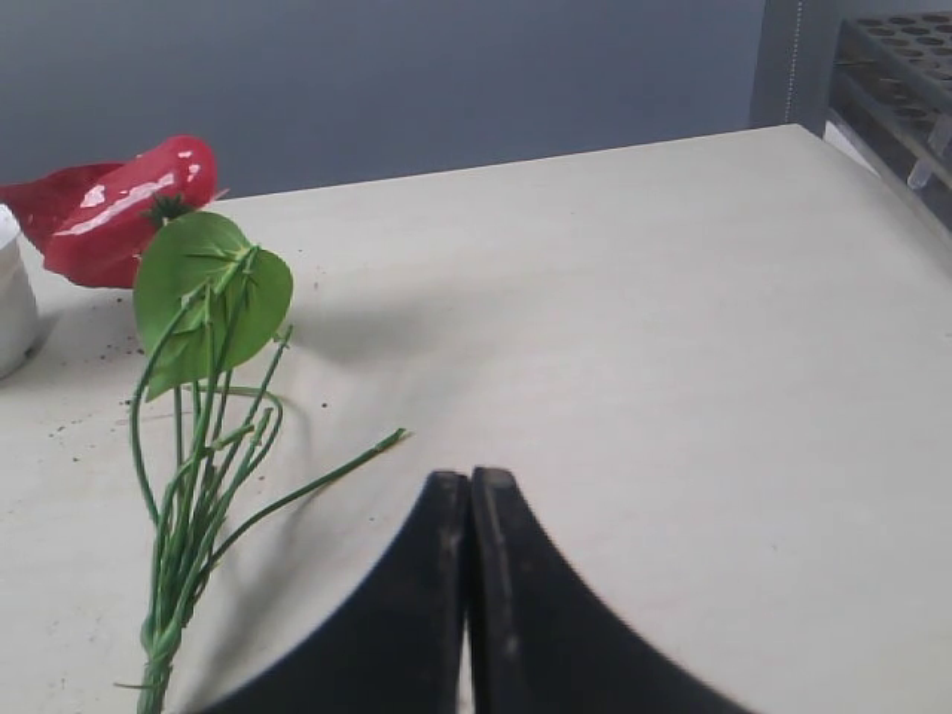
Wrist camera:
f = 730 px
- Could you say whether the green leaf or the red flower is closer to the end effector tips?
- The green leaf is nearer.
